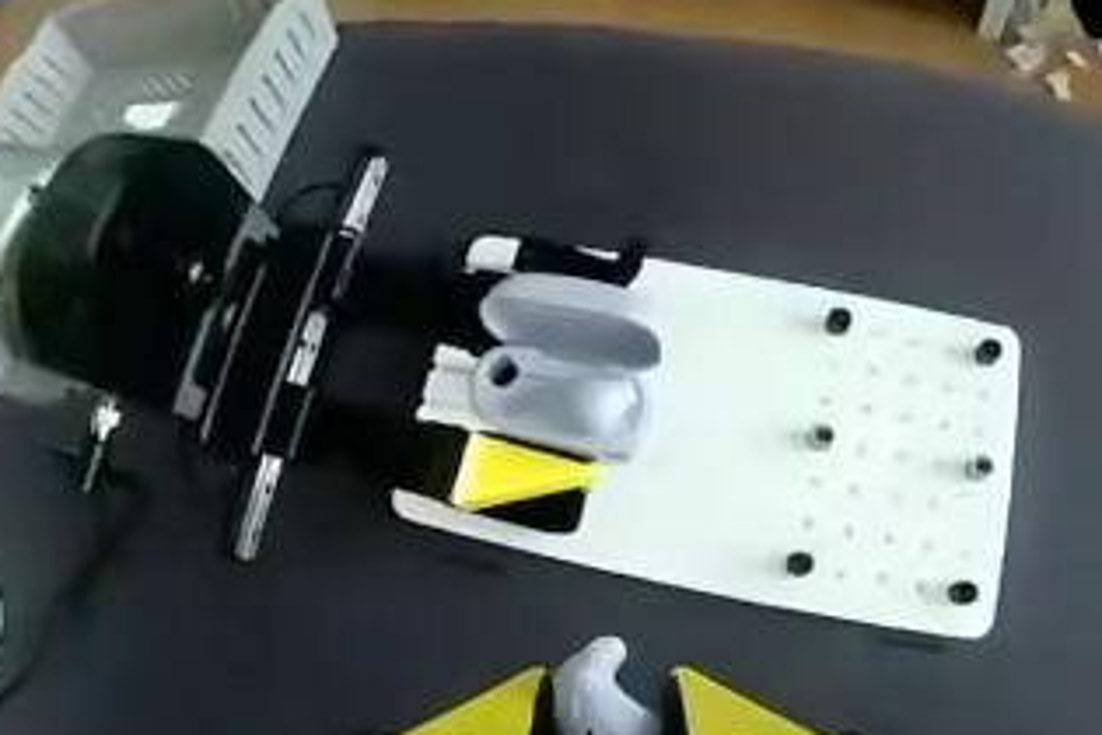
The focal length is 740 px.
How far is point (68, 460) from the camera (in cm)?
39.2
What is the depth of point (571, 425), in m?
0.188
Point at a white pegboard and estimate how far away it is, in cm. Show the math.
Location: (725, 491)
Endpoints: (688, 587), (747, 277)
Size in pixels = √((747 - 688)² + (587 - 277)²) = 316 px
Actual size ≈ 15.7 cm
Distance from the camera = focal length × actual size / size in pixels = 740 × 15.7 / 316 = 36.8 cm
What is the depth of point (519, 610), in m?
0.341
